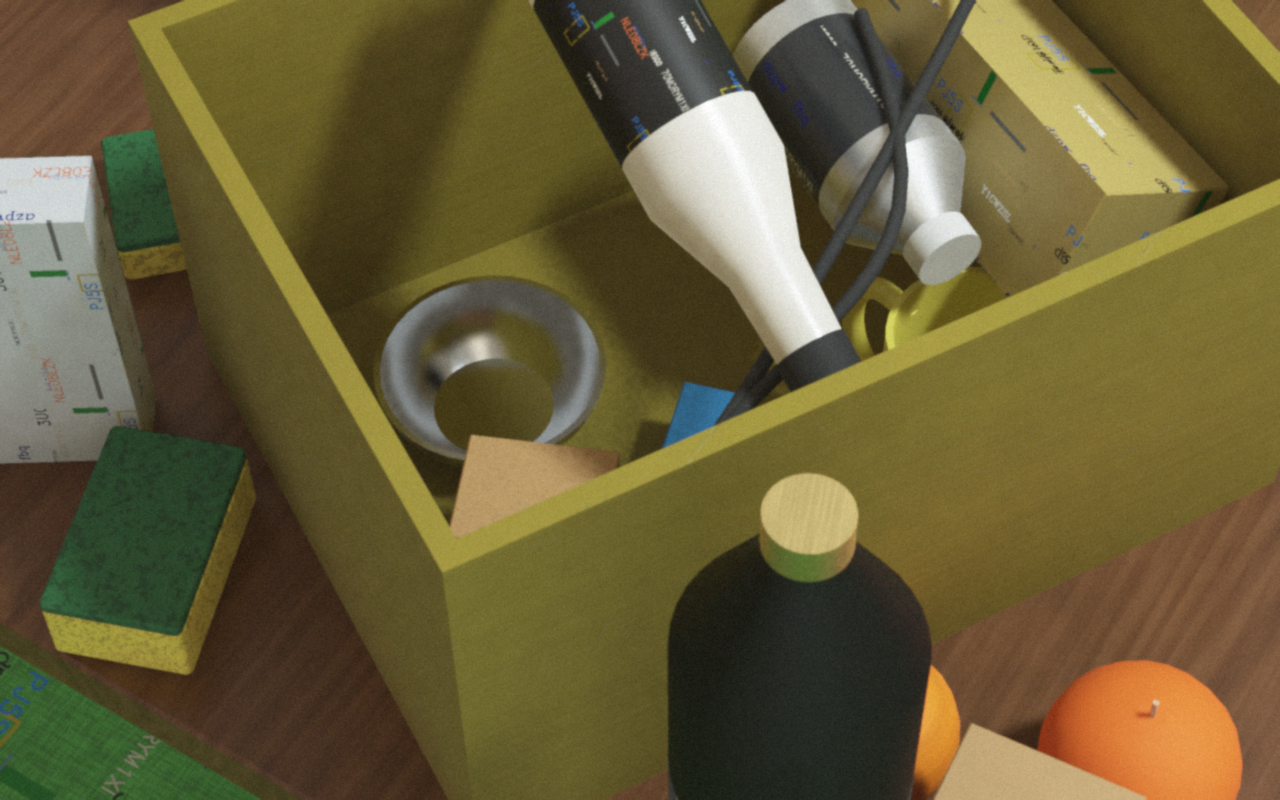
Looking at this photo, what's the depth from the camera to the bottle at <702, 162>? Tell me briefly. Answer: 1.005 metres, roughly.
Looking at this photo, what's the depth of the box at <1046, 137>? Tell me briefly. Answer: 1.080 metres, roughly.
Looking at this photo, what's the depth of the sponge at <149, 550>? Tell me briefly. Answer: 1.129 metres, roughly.
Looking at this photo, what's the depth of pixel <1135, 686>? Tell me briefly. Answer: 1.045 metres, roughly.
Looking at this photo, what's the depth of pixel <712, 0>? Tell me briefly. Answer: 1.216 metres, roughly.
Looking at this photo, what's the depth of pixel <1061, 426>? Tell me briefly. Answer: 1.050 metres, roughly.
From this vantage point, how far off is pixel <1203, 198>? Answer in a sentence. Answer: The camera is 1.093 metres from pixel <1203, 198>.
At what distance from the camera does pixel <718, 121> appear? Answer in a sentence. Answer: The camera is 1.008 metres from pixel <718, 121>.
